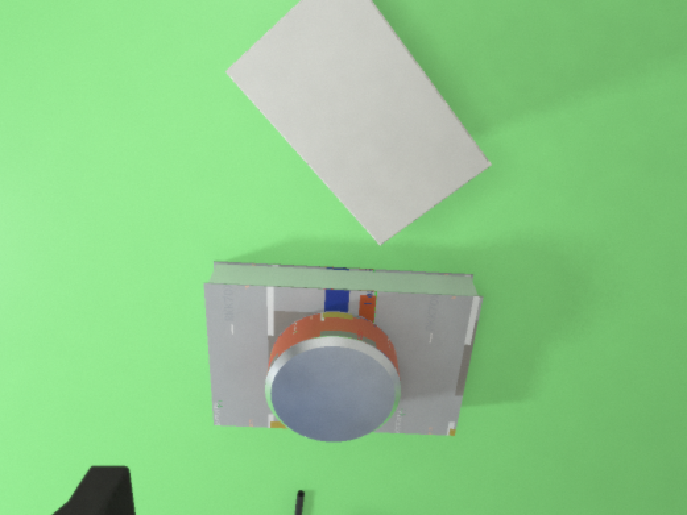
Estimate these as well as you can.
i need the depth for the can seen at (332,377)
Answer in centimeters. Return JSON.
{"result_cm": 33}
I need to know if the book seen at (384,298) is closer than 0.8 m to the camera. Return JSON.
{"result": true}
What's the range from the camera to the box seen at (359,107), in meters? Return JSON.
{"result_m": 0.22}
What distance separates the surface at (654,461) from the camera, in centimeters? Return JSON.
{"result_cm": 46}
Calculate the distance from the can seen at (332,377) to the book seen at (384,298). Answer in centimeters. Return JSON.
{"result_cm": 6}
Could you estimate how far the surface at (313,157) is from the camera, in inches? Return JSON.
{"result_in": 9}
